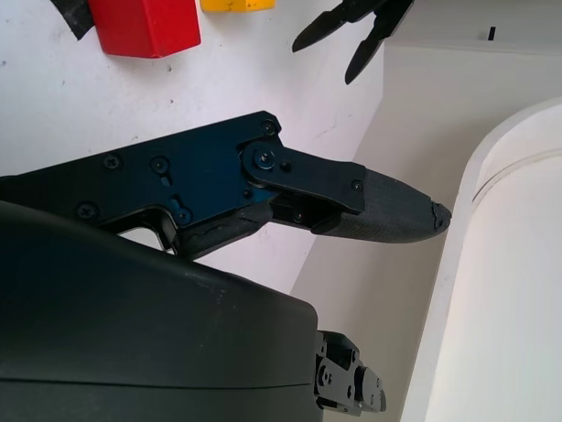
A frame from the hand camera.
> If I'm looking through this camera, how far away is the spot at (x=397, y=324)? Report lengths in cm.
Roughly 64.2 centimetres from the viewpoint.
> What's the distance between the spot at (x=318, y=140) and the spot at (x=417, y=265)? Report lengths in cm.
Somewhere around 30.5 centimetres.
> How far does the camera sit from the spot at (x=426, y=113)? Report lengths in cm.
Roughly 86.5 centimetres.
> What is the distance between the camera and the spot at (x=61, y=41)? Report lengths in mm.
About 215 millimetres.
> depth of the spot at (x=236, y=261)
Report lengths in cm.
48.5 centimetres, roughly.
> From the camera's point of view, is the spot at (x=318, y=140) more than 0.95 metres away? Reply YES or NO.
NO
